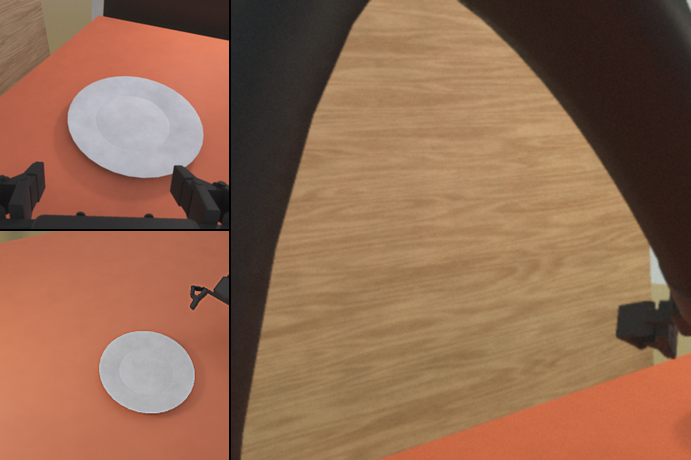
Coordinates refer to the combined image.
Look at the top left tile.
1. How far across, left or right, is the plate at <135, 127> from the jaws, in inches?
Around 2.2 in right.
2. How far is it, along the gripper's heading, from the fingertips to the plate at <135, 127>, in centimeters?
Close to 17.1 cm.
